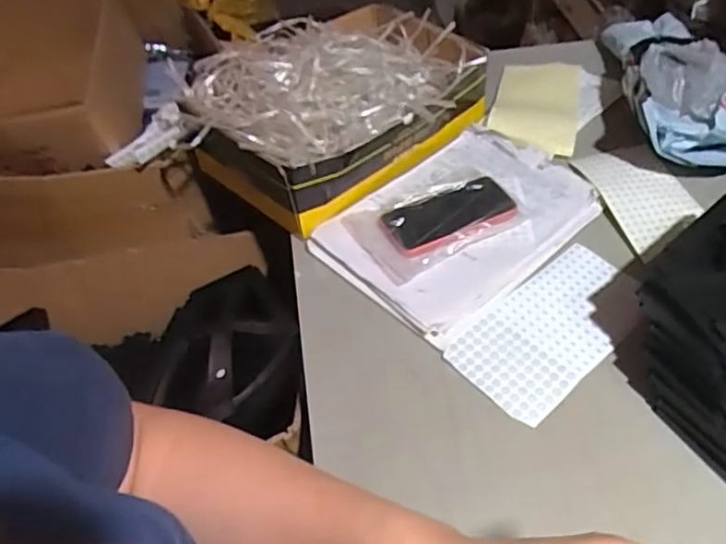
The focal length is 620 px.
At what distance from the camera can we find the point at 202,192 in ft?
3.048

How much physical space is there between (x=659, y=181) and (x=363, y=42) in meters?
0.438

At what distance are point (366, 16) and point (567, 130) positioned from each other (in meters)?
0.341

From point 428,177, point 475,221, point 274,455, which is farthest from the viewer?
point 428,177

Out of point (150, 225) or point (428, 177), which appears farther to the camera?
point (150, 225)

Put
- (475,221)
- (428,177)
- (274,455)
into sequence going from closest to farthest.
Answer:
(274,455)
(475,221)
(428,177)

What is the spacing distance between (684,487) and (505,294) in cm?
26.5

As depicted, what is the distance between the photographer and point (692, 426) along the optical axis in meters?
0.532

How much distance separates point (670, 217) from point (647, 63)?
0.248 meters

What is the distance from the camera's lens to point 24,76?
1.117 m

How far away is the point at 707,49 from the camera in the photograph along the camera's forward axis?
0.778m

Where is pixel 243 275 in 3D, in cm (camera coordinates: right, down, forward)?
(-15.6, 0.5, 87.5)

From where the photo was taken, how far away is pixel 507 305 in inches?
26.19

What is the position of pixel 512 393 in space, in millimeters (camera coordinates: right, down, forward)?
(149, 120, 593)

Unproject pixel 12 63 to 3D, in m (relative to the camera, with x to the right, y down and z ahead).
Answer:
(-0.566, -0.343, 1.131)

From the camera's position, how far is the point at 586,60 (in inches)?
38.86

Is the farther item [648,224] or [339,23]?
[339,23]

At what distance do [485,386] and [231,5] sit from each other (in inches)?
67.09

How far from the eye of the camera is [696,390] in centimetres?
51.9

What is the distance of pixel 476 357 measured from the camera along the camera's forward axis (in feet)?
2.065

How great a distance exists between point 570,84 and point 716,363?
0.555 metres

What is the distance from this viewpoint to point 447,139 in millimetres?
840

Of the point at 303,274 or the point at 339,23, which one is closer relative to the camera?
the point at 303,274
